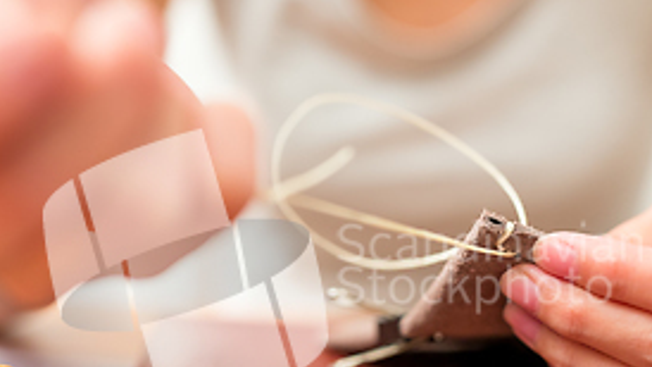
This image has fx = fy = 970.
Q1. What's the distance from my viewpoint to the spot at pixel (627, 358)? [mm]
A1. 227 millimetres from the camera.

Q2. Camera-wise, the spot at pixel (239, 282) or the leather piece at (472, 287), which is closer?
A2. The leather piece at (472, 287), it seems.

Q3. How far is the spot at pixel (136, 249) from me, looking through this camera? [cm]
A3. Roughly 25.5 centimetres from the viewpoint.

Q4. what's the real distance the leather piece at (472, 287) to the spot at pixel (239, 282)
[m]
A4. The distance is about 0.073 metres.

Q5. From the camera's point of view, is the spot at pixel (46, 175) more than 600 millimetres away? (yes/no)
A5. No

